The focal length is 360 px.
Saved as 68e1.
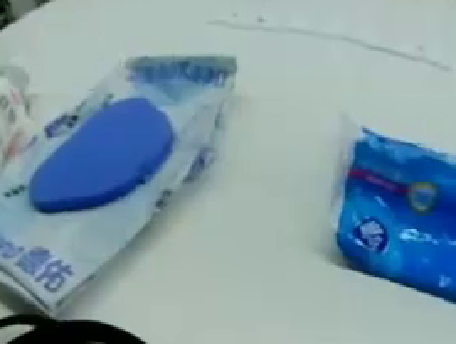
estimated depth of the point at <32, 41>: 0.466 m
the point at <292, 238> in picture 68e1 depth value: 0.175 m
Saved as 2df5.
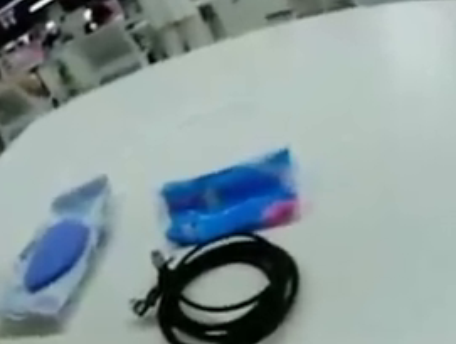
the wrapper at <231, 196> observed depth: 0.347 m
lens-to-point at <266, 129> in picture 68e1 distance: 0.245 m
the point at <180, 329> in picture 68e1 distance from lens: 0.139 m
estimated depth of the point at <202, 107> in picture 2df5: 0.629 m
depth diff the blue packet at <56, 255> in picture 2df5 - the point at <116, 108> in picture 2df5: -0.478 m
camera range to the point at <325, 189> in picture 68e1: 0.201 m
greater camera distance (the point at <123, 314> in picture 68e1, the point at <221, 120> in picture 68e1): the point at <221, 120> in picture 68e1
